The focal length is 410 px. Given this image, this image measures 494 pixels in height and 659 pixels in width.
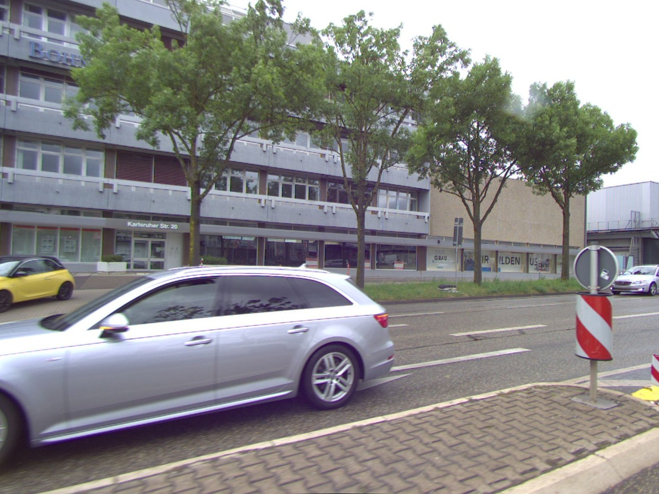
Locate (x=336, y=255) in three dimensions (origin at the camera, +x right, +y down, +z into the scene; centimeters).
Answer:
(96, 97, 5067)

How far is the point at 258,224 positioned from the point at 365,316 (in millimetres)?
26832

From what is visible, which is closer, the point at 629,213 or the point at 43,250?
the point at 43,250

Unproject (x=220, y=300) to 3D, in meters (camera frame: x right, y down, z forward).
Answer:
(-0.98, 0.47, 3.72)

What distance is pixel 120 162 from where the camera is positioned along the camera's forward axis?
26.4 metres

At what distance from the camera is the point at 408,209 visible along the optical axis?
1386 inches

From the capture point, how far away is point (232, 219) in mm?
29684

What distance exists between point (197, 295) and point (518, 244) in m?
42.2

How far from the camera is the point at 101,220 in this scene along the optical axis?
79.6ft

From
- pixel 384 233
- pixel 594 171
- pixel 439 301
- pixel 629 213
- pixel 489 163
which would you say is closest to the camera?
pixel 439 301

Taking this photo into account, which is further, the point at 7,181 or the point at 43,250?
the point at 43,250

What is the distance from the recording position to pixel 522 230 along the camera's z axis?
43.8m

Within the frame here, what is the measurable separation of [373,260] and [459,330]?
26.5m

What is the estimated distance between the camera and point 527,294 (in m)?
19.7

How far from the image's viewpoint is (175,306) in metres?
4.81

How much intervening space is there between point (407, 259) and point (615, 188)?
36003mm

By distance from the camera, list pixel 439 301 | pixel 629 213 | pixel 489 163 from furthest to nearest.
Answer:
pixel 629 213
pixel 489 163
pixel 439 301

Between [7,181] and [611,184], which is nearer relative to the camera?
[7,181]

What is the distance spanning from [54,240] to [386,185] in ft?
80.8

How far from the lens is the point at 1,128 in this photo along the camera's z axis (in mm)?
23685

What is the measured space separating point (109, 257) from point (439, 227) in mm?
27549

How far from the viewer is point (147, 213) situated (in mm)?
27162

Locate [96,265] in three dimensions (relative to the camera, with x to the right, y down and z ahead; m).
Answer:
(-13.50, 1.03, 23.99)
